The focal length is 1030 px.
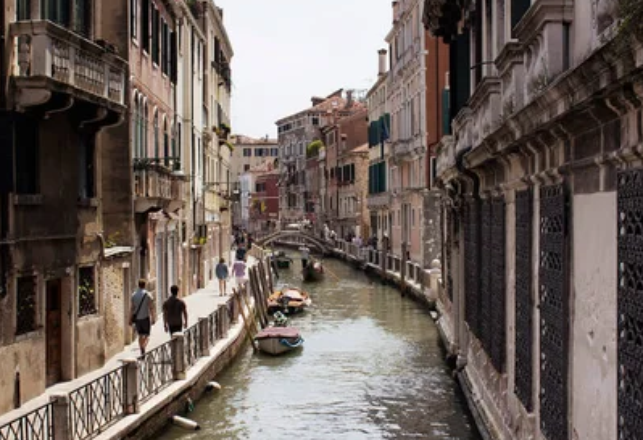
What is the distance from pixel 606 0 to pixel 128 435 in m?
8.34

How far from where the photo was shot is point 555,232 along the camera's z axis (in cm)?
800

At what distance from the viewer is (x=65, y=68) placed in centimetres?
1285

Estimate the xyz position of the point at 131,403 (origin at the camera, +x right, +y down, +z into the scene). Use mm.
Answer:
(-2331, 2252, 12615)

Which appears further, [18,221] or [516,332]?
[18,221]

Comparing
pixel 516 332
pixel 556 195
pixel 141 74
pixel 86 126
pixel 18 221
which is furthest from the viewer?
pixel 141 74

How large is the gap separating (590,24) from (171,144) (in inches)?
764

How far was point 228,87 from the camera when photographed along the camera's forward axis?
45527 millimetres

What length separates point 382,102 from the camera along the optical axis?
54541 mm

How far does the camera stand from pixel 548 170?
8.21 meters

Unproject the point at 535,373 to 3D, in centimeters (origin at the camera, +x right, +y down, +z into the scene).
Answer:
(189, 135, 910)

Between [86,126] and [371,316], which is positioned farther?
[371,316]

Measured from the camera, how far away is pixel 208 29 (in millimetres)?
35923

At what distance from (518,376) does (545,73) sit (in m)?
3.39

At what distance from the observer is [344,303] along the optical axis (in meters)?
35.2

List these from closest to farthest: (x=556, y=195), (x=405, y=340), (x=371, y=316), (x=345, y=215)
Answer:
(x=556, y=195)
(x=405, y=340)
(x=371, y=316)
(x=345, y=215)

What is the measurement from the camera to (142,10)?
2037 centimetres

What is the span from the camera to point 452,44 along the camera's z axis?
19.3 m

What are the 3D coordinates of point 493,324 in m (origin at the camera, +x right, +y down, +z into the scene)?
(2.10, 1.27, 12.55)

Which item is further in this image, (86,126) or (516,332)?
(86,126)

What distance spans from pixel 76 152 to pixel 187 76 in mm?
14940

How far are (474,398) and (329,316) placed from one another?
53.1 feet

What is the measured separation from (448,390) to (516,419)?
24.2 ft
